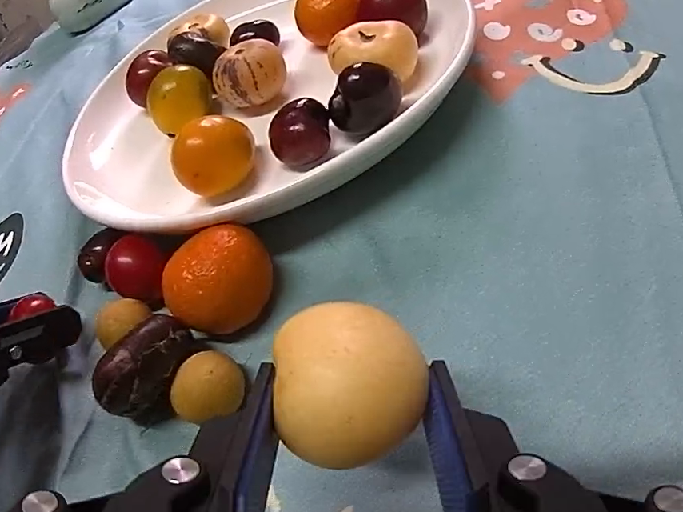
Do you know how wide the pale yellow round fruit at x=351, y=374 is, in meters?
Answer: 0.033
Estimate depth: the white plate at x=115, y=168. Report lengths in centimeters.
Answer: 27.4
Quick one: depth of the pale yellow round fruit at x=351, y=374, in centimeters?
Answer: 9.8
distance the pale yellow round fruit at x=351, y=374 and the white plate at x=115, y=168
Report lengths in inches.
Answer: 9.5
